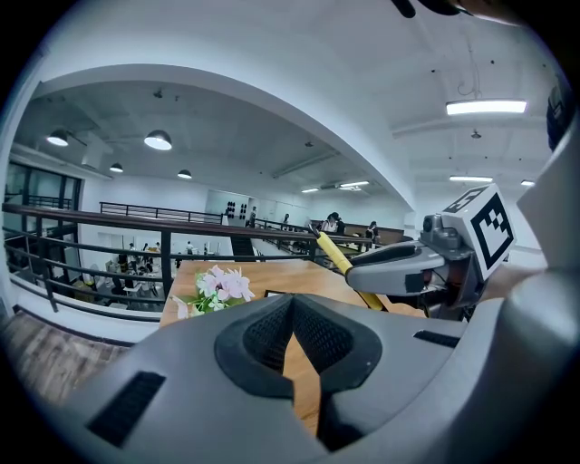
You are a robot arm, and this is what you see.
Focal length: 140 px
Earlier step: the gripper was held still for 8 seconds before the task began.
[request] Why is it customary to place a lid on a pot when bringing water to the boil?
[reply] A lid retains heat, so the water boils sooner.
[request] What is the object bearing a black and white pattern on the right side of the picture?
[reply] A cube-shaped visual marker.
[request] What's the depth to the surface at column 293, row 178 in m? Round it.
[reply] 6.1
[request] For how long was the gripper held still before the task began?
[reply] The gripper was held still for 8 seconds.
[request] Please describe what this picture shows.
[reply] A wide-angle view from a gripper shows a wooden surface with pink and white flowers, a second gripper holding a yellow object, and a large white room with dark railings.
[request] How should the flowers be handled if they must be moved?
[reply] Gently, without crushing the petals.
